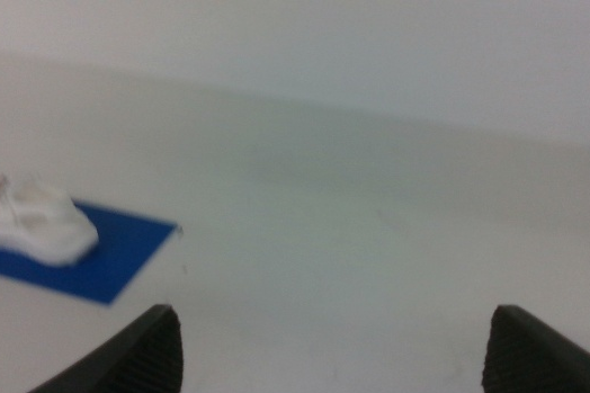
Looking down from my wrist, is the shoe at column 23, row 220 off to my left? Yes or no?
yes

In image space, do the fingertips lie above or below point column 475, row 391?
above

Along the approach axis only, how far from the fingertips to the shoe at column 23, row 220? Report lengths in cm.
26.4 centimetres

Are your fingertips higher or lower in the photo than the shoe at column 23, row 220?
lower

